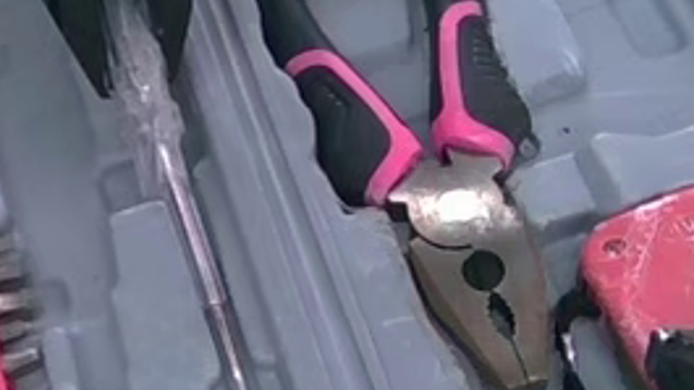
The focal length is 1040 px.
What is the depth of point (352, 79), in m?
0.247
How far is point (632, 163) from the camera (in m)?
0.234
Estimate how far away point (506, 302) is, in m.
0.223
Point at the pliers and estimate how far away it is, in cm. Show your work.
Position in the image: (475, 257)
Edges: (323, 164), (519, 95)
Size in the image = √((519 - 323)² + (164 - 95)²) = 208 px
Actual size ≈ 4.8 cm
Distance = focal length × actual size / size in the image = 1040 × 4.8 / 208 = 24.0 cm
